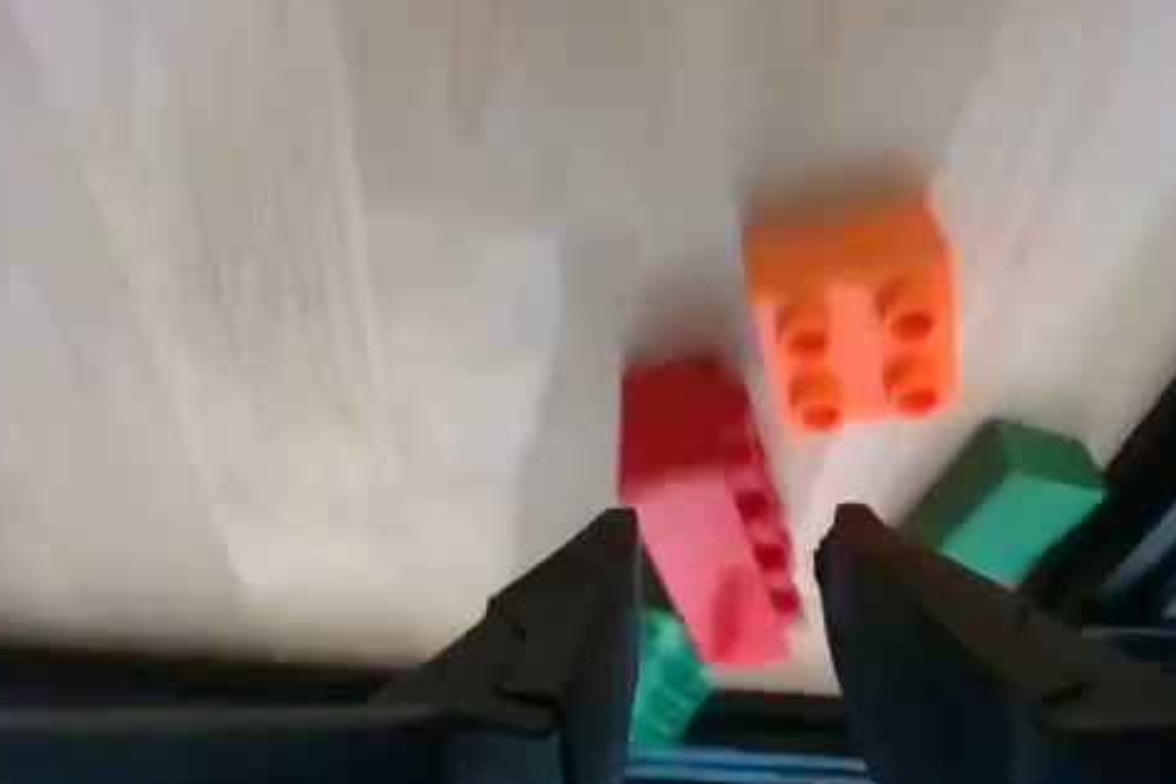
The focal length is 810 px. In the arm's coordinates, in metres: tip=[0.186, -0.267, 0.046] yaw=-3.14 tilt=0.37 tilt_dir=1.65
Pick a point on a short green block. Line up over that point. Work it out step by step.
Short green block: at (1018, 490)
Going straight down, the gripper lands at: (693, 304)
Gap right in the picture ≈ 0.067 m
Gap up in the picture ≈ -0.036 m
Picture right, in the arm's axes = (cos(yaw), sin(yaw)) = (cos(-3.14), sin(-3.14)) = (-1.000, -0.002)
Picture up, in the arm's axes = (-sin(yaw), cos(yaw)) = (0.002, -1.000)
Move = gap right × picture right + gap up × picture up = 0.067 × (-1.000, -0.002) + (-0.036) × (0.002, -1.000) = (-0.067, 0.036) m
New position = tip + move = (0.186, -0.267) + (-0.067, 0.036) = (0.119, -0.231) m
Distance to move = √((-0.067)² + 0.036²) = 0.076 m
Already lined up (within 0.02 m)? 0.076 ≥ 0.02, so no
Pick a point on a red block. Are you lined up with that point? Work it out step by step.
Red block: at (698, 490)
Going straight down, the gripper lands at: (693, 304)
Gap right in the picture ≈ 0.000 m
Gap up in the picture ≈ -0.021 m
Picture right, in the arm's axes = (cos(yaw), sin(yaw)) = (cos(-3.14), sin(-3.14)) = (-1.000, -0.002)
Picture up, in the arm's axes = (-sin(yaw), cos(yaw)) = (0.002, -1.000)
Move = gap right × picture right + gap up × picture up = 0.000 × (-1.000, -0.002) + (-0.021) × (0.002, -1.000) = (0.000, 0.021) m
New position = tip + move = (0.186, -0.267) + (0.000, 0.021) = (0.186, -0.246) m
Distance to move = √(0.000² + 0.021²) = 0.021 m
Lined up (within 0.02 m)? 0.021 ≥ 0.02, so no
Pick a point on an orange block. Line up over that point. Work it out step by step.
Orange block: at (847, 271)
Going straight down, the gripper lands at: (693, 304)
Gap right in the picture ≈ 0.022 m
Gap up in the picture ≈ 0.017 m
Picture right, in the arm's axes = (cos(yaw), sin(yaw)) = (cos(-3.14), sin(-3.14)) = (-1.000, -0.002)
Picture up, in the arm's axes = (-sin(yaw), cos(yaw)) = (0.002, -1.000)
Move = gap right × picture right + gap up × picture up = 0.022 × (-1.000, -0.002) + 0.017 × (0.002, -1.000) = (-0.022, -0.017) m
New position = tip + move = (0.186, -0.267) + (-0.022, -0.017) = (0.164, -0.284) m
Distance to move = √((-0.022)² + (-0.017)²) = 0.028 m
Already lined up (within 0.02 m)? 0.028 ≥ 0.02, so no
